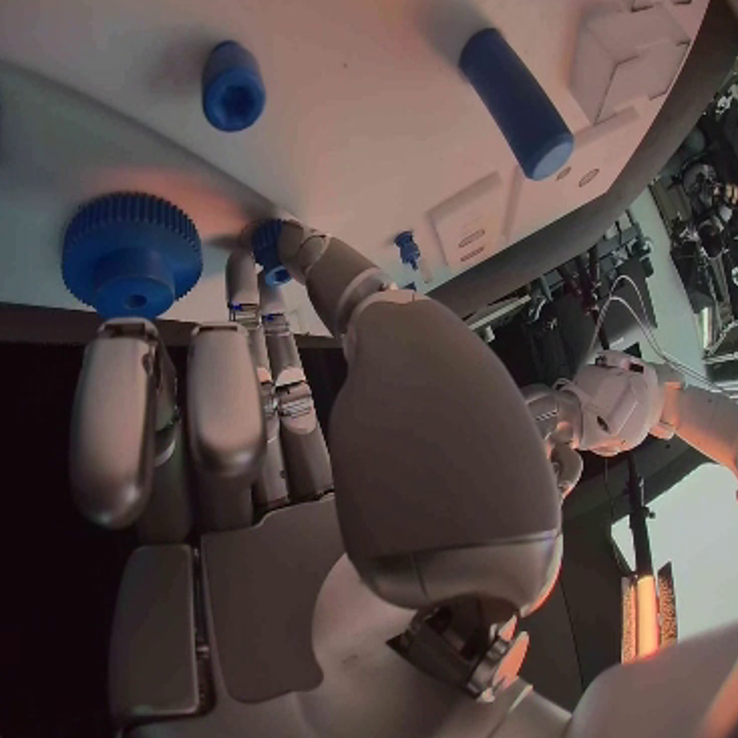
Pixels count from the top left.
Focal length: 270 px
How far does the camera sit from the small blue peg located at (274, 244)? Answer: 10.6 centimeters
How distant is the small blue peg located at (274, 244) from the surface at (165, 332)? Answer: 12.8 centimeters
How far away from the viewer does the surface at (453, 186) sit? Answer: 14.2 centimeters
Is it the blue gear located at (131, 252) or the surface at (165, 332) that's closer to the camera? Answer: the blue gear located at (131, 252)
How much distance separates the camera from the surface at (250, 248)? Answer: 11.7 centimeters
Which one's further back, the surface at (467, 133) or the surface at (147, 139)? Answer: the surface at (467, 133)
